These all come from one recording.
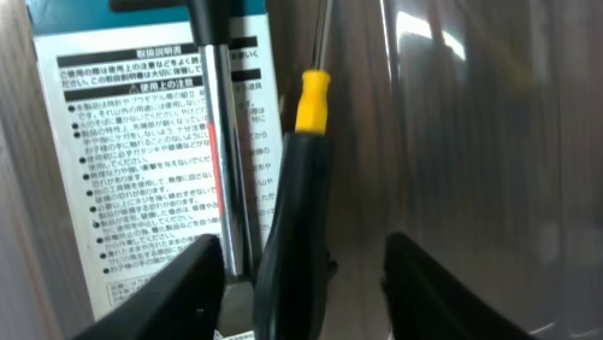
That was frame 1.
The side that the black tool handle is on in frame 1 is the left.
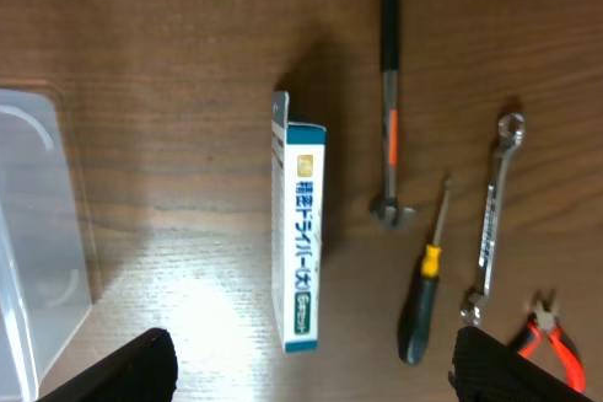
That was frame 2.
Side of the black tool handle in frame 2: right.
